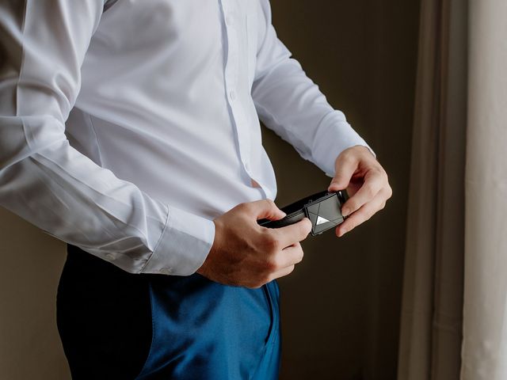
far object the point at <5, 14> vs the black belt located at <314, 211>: The black belt located at <314, 211>.
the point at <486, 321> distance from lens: 123.8 centimeters.
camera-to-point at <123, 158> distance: 102.2 centimeters.
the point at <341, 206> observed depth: 106.5 centimeters.
